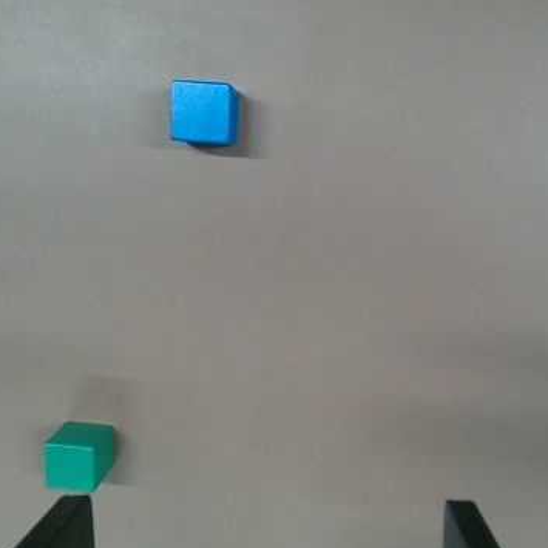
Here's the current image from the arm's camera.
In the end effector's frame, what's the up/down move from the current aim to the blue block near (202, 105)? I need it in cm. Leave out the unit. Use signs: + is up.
17.9

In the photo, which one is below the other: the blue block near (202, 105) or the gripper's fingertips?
the gripper's fingertips

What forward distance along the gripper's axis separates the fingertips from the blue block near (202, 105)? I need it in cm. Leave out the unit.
35.6

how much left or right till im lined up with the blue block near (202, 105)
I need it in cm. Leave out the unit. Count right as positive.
-7.8

